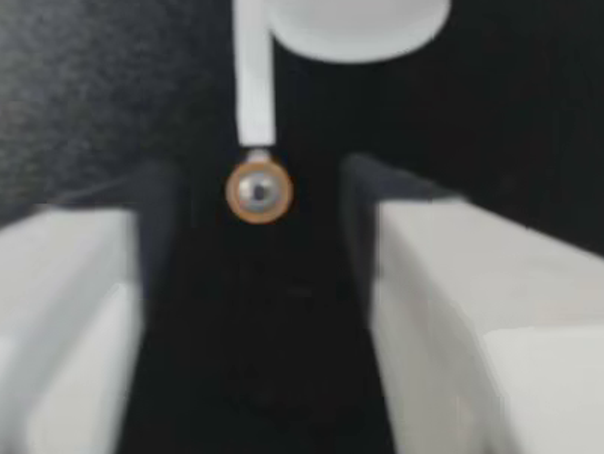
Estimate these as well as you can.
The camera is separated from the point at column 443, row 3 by 0.239 m.
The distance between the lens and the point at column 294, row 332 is 0.262 m.
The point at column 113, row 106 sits 0.253 m from the camera.
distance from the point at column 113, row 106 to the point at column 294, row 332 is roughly 0.078 m
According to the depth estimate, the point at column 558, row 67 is 0.257 m from the camera.
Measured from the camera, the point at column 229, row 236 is 0.259 m away.
